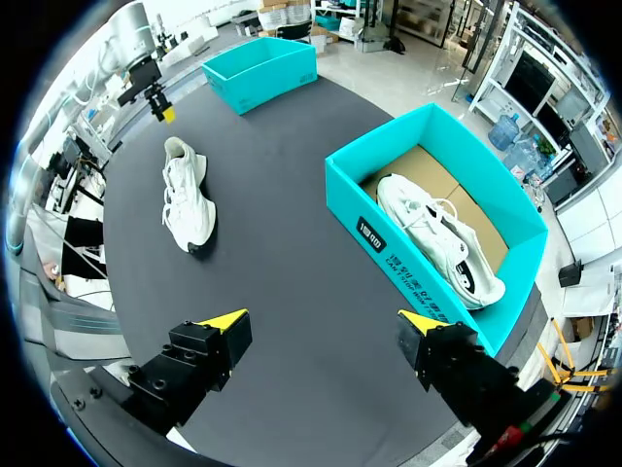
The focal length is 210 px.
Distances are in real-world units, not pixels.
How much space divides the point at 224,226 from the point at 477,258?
0.48m

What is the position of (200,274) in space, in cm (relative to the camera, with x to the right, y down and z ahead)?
(-25.2, 7.2, 35.8)

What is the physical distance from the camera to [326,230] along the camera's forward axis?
38.0 centimetres

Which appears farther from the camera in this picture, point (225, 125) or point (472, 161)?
point (225, 125)

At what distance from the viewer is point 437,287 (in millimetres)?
219

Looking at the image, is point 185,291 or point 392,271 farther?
point 185,291

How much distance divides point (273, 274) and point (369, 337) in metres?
0.20

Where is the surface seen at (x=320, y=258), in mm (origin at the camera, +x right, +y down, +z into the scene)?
(-8, 33, 364)

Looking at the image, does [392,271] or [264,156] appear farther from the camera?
[264,156]

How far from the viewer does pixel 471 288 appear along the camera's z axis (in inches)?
11.36

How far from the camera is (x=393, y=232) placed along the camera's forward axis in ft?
0.77

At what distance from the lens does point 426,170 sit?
41.2cm

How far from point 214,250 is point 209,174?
0.20m

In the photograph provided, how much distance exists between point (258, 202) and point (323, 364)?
335 millimetres

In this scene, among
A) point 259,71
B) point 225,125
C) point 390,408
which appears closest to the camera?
point 390,408

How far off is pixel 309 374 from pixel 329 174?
1.083 ft

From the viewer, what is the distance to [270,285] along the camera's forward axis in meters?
0.35

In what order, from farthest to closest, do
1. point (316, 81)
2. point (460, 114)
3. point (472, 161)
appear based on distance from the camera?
point (460, 114)
point (316, 81)
point (472, 161)

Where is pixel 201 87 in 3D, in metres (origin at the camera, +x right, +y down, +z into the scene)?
(-0.567, -0.704, 0.614)

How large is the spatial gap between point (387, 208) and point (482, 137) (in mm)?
2217

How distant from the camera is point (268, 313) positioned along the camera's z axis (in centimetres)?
33.5

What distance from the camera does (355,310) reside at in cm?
33.4

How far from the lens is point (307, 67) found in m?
0.48
